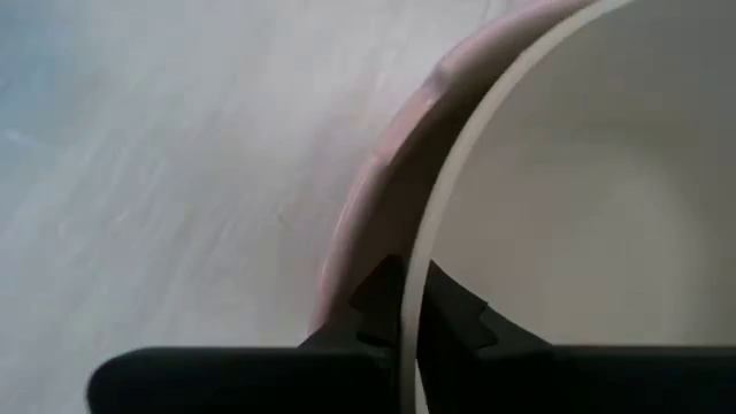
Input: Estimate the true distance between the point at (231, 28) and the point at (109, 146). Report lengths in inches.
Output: 2.7 inches.
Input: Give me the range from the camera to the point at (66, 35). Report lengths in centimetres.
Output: 14.3 centimetres.
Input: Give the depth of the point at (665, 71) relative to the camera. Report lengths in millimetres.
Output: 119 millimetres.
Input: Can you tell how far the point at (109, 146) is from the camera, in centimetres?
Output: 14.5 centimetres.
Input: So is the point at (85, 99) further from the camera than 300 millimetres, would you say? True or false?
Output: False.
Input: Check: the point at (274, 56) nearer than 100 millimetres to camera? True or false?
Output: False.
